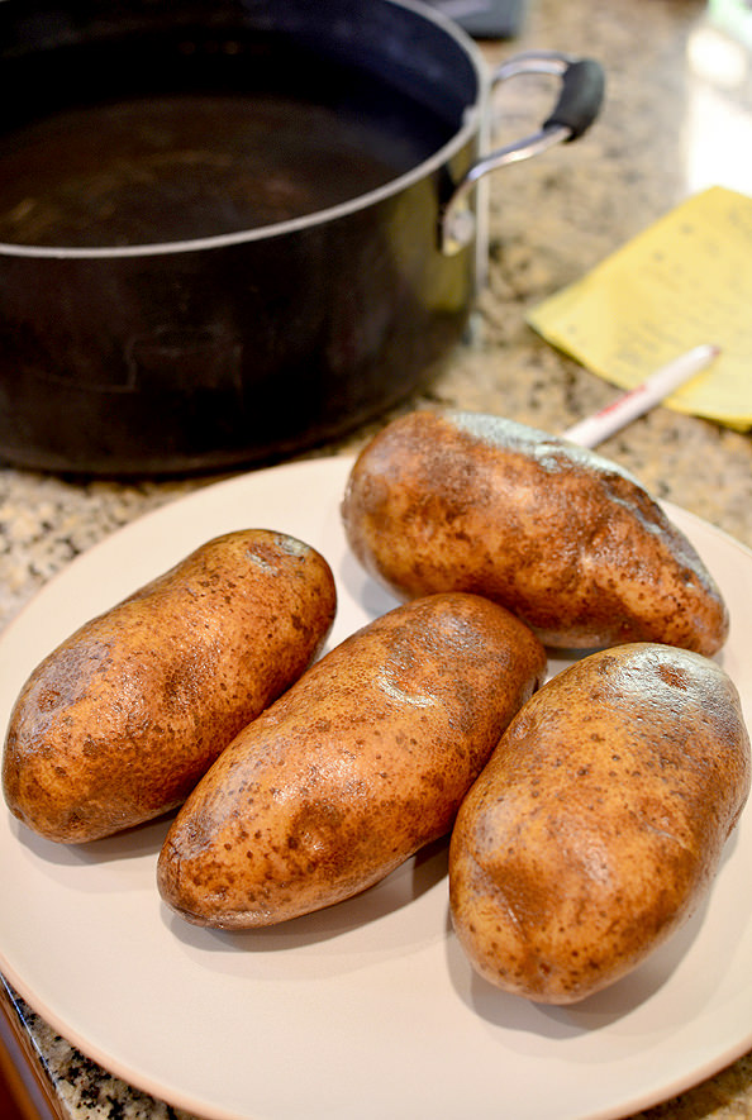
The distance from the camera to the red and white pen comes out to 60 cm.
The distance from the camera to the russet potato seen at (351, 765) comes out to 41 cm.
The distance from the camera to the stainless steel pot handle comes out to 55 cm.
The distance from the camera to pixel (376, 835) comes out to 41 cm.
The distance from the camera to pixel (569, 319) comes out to 65 cm.
